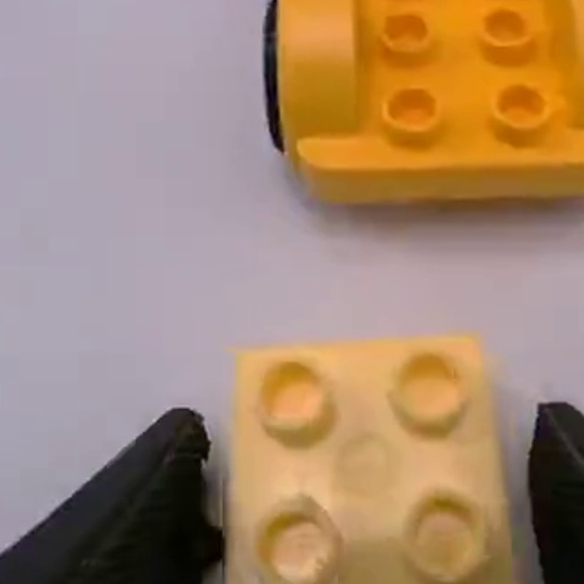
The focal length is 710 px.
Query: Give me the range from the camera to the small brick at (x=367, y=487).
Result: About 0.08 m
